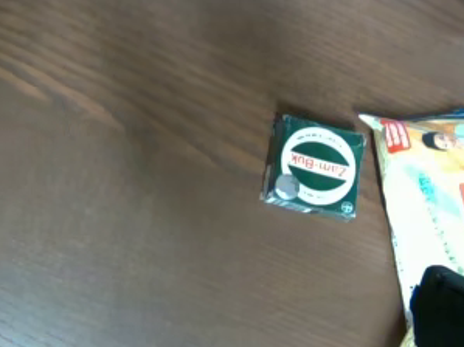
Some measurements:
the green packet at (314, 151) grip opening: 6.6 cm.
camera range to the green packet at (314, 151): 35.9 cm.
